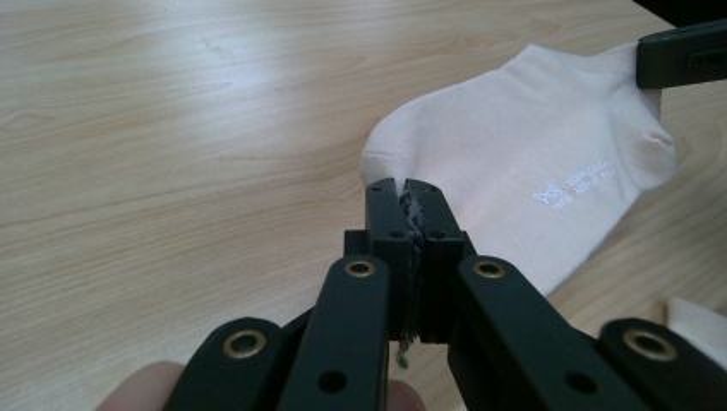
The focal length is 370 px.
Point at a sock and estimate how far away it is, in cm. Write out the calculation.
Position in the image: (539, 141)
Opposite edges: (468, 80), (611, 228)
Size in pixels = √((611 - 468)² + (228 - 80)²) = 206 px
True size ≈ 7.4 cm
Distance from the camera = focal length × true size / size in pixels = 370 × 7.4 / 206 = 13.3 cm
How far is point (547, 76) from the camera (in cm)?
16.8
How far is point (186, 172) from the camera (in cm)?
18.1
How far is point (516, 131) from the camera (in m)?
0.143
